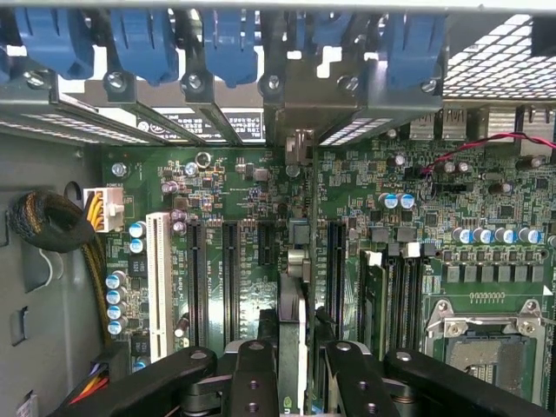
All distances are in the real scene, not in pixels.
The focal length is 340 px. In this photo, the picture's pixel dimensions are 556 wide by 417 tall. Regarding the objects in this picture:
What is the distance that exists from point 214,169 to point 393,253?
0.366 feet

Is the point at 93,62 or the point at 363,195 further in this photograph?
the point at 363,195

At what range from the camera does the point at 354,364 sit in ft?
0.31

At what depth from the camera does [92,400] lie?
3.01 inches

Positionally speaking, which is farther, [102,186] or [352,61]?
[102,186]

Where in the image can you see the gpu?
(294, 327)

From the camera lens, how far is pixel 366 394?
7.8 cm

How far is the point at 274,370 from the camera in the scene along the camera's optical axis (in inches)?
3.61

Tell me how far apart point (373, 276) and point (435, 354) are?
7.4cm

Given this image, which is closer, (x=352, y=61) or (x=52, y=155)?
(x=352, y=61)

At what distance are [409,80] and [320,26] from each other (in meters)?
0.03

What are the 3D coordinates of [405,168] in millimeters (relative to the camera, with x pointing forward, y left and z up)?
(198, -74, 25)

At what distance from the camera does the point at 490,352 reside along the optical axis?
210 millimetres

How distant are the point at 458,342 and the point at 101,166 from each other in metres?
0.24

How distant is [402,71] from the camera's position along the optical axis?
81 millimetres

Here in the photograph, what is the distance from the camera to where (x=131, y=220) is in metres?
0.20

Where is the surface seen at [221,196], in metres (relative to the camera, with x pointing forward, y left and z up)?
(0.200, 0.032, 0.009)

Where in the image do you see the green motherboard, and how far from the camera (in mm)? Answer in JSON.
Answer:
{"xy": [486, 201], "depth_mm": 203}

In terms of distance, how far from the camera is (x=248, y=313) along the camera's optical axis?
205mm
